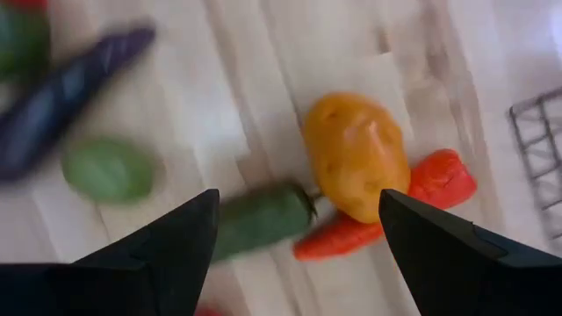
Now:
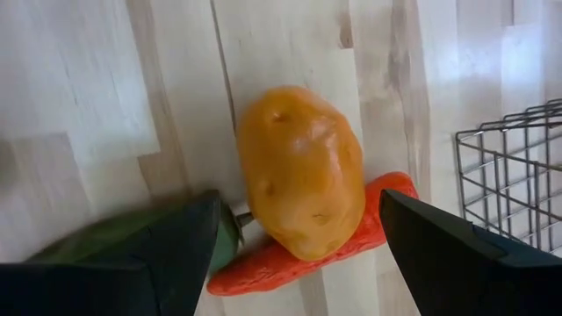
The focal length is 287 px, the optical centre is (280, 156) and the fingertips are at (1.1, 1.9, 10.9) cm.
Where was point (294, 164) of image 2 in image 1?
[344, 148]
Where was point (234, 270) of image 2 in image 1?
[314, 238]
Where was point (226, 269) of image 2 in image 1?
[308, 238]
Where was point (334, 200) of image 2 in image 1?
[379, 173]
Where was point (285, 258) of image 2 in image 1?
[351, 225]
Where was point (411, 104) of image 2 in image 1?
[455, 88]
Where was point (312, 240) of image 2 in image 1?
[367, 205]
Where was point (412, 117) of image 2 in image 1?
[457, 99]
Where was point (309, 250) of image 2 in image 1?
[367, 215]
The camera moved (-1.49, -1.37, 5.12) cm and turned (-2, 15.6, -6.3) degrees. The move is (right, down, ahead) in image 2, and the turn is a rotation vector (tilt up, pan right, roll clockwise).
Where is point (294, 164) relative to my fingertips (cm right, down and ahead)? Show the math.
In image 1: (344, 148)
Lens distortion: small
With the camera's turn undone = (344, 148) rotated by (2, -15.6, 6.3) degrees = (266, 141)
Shift in x = 266 - 294 = -28 px
Pixels from centre = 266 - 280 = -14 px
Depth = (focal length × move right - pixels from centre × move ahead) / shift = (287 × (-1.49) - (-14) × 5.12) / (-28) = (-427.63 - (-71.68)) / (-28) = -355.95 / (-28) = 12.7 cm
Right of the camera = (x - centre x) × depth / focal length = (294 - 280) × 12.7 / 287 = 0.6 cm
Down from the camera = (y - centre y) × depth / focal length = (164 - 156) × 12.7 / 287 = 0.4 cm
From the fingertips = (right, down, depth) - fingertips = (0.6, 0.4, 12.7) - (1.1, 1.9, 10.9) = (-0.5, -1.5, 1.8) cm
Would closing now pinch that exact spot? no
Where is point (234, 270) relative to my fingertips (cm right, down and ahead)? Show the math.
In image 1: (314, 238)
Lens distortion: small
With the camera's turn undone = (314, 238) rotated by (2, -15.6, 6.3) degrees = (227, 227)
Shift in y = 227 - 270 = -43 px
Pixels from centre = 227 - 156 = 71 px
Depth = (focal length × move down - pixels from centre × move ahead) / shift = (287 × (-1.37) - 71 × 5.12) / (-43) = (-393.19 - 363.52) / (-43) = -756.71 / (-43) = 17.6 cm
Right of the camera = (x - centre x) × depth / focal length = (234 - 280) × 17.6 / 287 = -2.8 cm
Down from the camera = (y - centre y) × depth / focal length = (270 - 156) × 17.6 / 287 = 7.0 cm
From the fingertips = (right, down, depth) - fingertips = (-2.8, 7.0, 17.6) - (1.1, 1.9, 10.9) = (-3.9, 5.1, 6.7) cm
Would closing now pinch that exact spot? no
